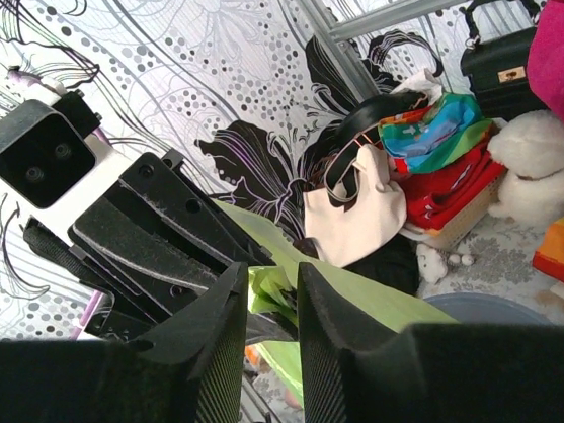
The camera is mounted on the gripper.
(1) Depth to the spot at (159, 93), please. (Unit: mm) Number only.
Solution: 801
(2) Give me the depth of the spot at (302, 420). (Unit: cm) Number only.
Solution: 79.8
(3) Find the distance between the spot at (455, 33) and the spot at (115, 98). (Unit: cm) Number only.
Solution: 65.6
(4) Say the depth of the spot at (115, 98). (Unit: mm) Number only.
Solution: 762
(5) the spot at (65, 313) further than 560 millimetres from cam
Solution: Yep.
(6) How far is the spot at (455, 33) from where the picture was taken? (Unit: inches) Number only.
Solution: 29.1
